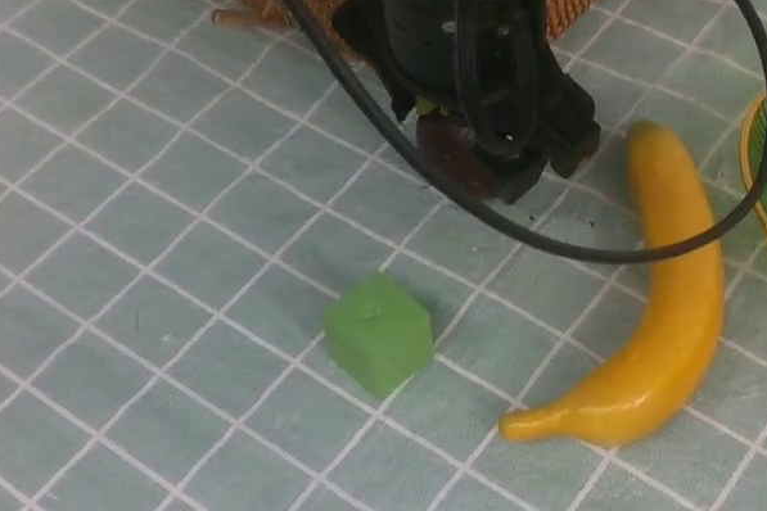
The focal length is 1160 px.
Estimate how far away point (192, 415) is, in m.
0.52
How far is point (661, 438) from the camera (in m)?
0.50
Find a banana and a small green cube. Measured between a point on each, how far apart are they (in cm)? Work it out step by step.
Banana: at (631, 394), depth ≈ 48.2 cm
Small green cube: at (380, 337), depth ≈ 50.3 cm
Gap in the image plane ≈ 10.7 cm
Depth gap = 50.3 − 48.2 = 2.1 cm
Distance = √(gap in the image plane² + depth gap²) = √(10.7² + 2.1²) = 10.9 cm
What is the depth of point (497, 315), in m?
0.54
